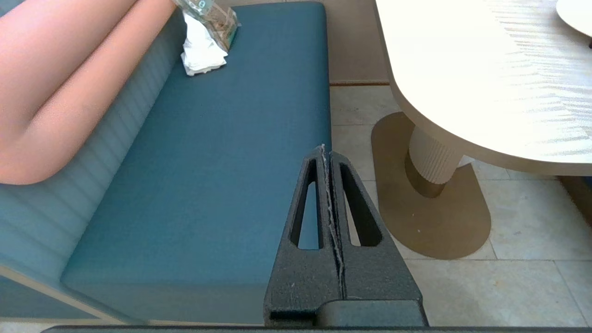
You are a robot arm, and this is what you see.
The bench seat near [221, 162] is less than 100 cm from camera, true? yes
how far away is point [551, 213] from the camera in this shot 105.8 cm
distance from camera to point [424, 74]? 40.2 cm
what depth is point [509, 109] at 35.1 cm
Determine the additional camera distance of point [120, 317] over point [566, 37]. 28.8 cm
